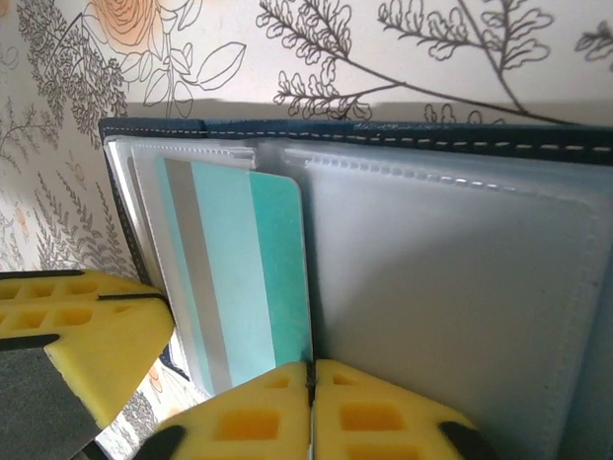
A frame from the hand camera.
- the point at (64, 198)-the point at (355, 194) closer to camera: The point at (355, 194).
- the point at (39, 213)-the point at (339, 362) closer to camera: The point at (339, 362).
- the point at (419, 367)-the point at (217, 356) closer to camera: The point at (419, 367).
- the point at (133, 79) camera depth: 4.8 in.
